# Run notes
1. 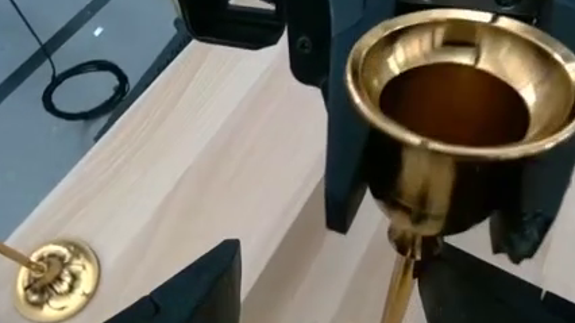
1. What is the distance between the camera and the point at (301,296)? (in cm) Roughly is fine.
45
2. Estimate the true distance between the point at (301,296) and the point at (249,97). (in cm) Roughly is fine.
21
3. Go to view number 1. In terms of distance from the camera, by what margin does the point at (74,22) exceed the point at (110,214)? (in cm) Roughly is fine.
145
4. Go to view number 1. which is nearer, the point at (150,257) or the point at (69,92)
point at (150,257)
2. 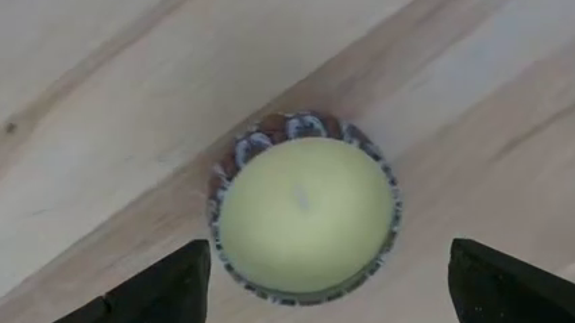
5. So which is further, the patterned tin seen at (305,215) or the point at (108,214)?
point at (108,214)
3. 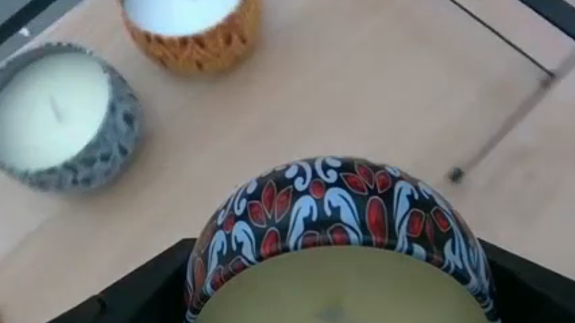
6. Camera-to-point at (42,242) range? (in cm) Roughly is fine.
19
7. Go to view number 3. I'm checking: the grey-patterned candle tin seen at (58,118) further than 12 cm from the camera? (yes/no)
Yes.
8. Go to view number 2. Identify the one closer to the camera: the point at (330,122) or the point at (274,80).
point at (330,122)
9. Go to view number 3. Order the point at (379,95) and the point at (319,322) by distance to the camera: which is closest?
point at (319,322)
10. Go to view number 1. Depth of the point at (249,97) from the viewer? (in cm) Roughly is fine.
42
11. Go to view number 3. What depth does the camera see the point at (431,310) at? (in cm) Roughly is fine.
9
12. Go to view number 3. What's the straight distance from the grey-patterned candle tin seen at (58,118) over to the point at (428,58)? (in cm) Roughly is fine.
16
